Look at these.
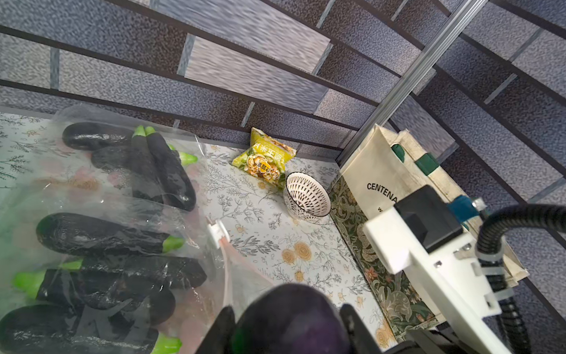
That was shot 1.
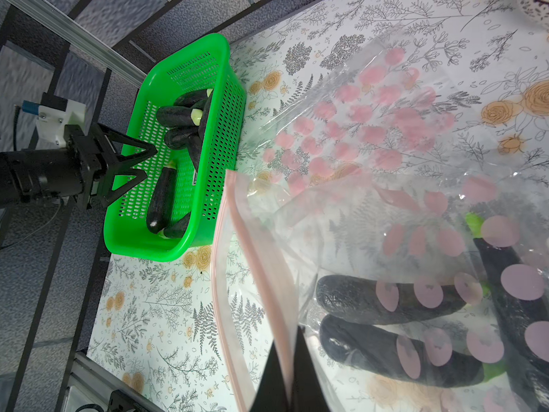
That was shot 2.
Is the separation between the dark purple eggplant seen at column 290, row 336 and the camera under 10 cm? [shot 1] yes
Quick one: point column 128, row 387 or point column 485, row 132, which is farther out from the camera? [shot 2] point column 128, row 387
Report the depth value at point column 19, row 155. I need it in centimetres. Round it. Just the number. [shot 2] 27
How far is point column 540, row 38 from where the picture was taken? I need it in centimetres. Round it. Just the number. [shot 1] 53
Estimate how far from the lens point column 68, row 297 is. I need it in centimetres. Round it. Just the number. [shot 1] 28
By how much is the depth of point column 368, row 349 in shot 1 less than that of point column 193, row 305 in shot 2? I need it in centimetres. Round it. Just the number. 35
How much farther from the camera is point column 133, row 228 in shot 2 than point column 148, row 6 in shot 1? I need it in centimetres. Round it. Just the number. 7
